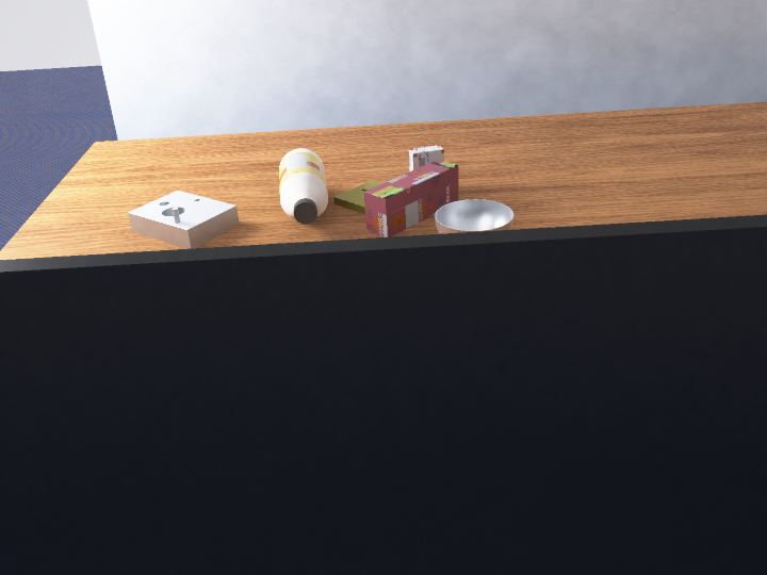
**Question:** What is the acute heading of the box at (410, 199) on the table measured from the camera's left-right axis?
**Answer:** 46 degrees

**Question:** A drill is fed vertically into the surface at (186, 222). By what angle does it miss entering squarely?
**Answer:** 0 degrees

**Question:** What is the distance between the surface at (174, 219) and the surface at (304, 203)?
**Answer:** 169 mm

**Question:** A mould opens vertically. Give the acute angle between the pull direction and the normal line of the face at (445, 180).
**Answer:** 90 degrees

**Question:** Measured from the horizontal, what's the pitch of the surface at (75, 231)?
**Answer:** 0 degrees

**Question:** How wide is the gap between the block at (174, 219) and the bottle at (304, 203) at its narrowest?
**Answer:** 57 mm

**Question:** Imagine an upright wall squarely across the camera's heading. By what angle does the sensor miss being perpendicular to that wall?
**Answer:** 61 degrees

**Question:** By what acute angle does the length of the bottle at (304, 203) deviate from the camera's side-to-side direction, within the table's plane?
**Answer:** 83 degrees

